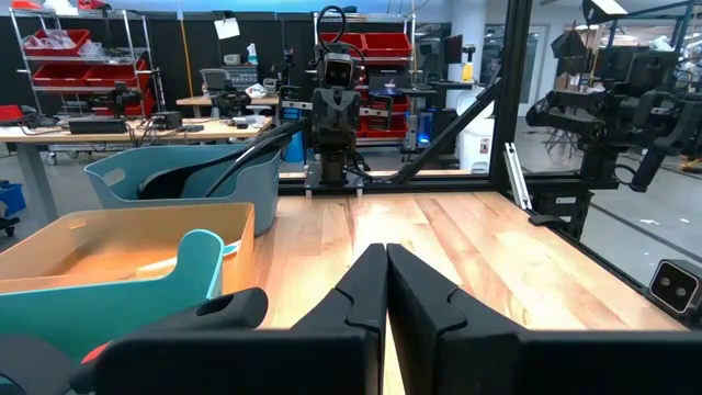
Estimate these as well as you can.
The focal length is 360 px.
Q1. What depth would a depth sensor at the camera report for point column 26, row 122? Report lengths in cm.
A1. 211cm

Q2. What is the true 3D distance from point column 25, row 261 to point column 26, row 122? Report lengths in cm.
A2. 240cm

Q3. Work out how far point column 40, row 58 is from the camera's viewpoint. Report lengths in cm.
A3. 423cm

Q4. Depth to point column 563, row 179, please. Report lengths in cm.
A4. 80cm

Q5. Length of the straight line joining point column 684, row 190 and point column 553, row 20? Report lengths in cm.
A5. 243cm

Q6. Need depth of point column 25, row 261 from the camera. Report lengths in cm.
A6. 40cm

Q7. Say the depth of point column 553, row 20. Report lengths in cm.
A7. 434cm

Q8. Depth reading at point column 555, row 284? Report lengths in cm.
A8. 44cm

